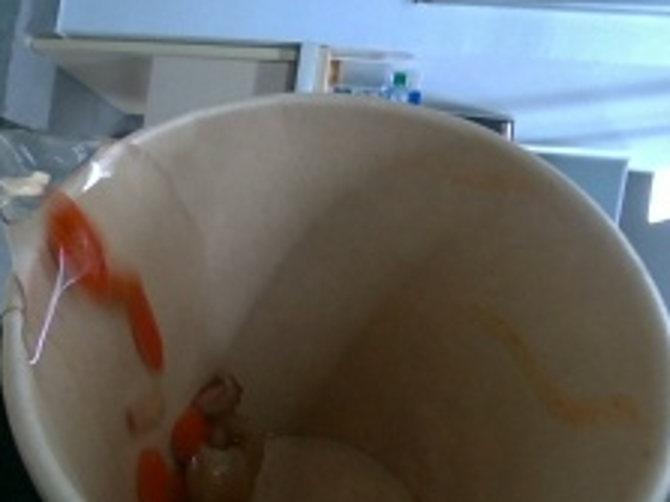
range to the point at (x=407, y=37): 144 centimetres
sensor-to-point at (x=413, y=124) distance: 10 centimetres
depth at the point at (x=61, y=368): 8 centimetres
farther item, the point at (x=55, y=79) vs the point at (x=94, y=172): the point at (x=55, y=79)
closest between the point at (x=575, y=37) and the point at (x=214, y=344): the point at (x=214, y=344)
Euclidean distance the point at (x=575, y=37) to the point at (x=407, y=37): 34 centimetres
